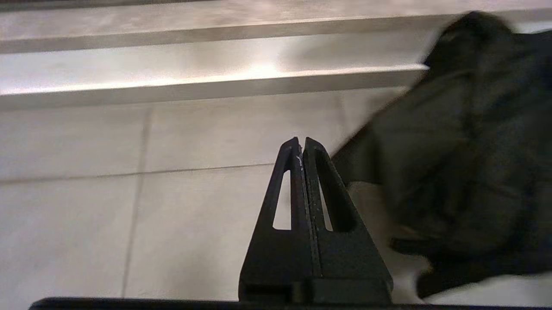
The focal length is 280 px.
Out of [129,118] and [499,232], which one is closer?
[499,232]

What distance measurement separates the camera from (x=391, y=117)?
0.410m

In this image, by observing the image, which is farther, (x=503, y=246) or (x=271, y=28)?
(x=271, y=28)

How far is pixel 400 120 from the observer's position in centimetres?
40.9

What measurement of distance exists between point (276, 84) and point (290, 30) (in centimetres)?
20.3

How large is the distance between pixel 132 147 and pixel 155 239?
27.8cm

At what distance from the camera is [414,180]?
412 millimetres

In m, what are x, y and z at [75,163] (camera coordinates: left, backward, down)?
(0.573, -0.795, 0.022)

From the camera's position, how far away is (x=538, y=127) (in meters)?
0.402

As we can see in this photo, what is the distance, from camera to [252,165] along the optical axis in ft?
2.605

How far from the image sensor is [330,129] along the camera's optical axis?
83.6cm

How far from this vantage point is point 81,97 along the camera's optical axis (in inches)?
32.73

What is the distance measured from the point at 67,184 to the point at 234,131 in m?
0.483

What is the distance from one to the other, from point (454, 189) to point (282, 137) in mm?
505

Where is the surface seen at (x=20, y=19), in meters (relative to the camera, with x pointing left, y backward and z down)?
(0.589, -0.646, -0.311)

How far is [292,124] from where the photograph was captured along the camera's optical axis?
844 millimetres

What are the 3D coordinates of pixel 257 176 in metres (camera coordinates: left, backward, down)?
(0.053, -0.781, 0.056)

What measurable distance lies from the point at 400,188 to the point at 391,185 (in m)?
0.014

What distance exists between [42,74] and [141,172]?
0.372 meters

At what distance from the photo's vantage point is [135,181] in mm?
773
